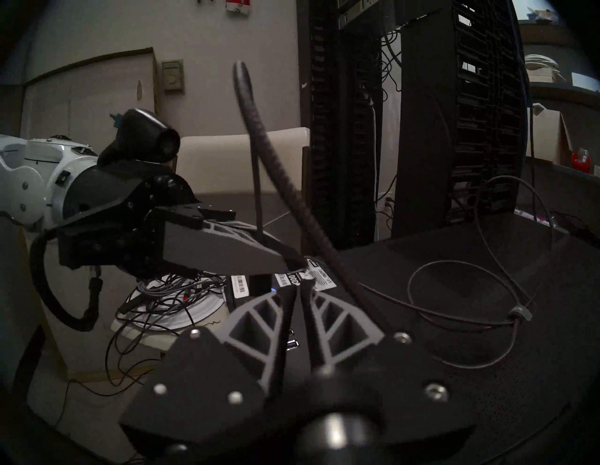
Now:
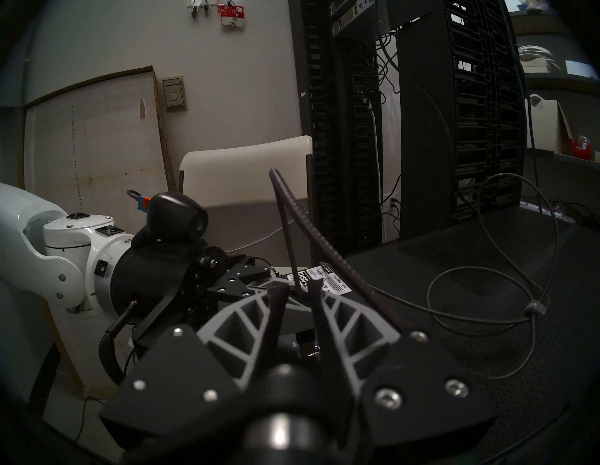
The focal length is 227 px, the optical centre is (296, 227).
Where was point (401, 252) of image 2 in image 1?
[391, 249]
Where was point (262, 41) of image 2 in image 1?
[266, 29]
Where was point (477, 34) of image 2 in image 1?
[483, 36]
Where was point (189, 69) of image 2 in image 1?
[190, 52]
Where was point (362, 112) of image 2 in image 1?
[362, 108]
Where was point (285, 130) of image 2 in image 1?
[283, 121]
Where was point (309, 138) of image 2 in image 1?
[307, 130]
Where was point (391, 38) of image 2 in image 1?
[397, 35]
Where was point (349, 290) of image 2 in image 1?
[333, 285]
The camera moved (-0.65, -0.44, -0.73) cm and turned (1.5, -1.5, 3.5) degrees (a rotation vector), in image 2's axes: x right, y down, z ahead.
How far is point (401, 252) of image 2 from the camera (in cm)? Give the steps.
Same point in image 1: (391, 249)
Lens distortion: small
Without the rotation = (391, 249) rotated by (-1.5, 1.5, -3.5) degrees = (400, 249)
Parallax in y = 249 - 252 = -3 px, too small to triangulate
Estimated depth ~ 32.8 cm
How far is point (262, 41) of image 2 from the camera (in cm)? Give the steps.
Same point in image 1: (266, 29)
Lens distortion: too large to triangulate
Estimated depth ~ 88.6 cm
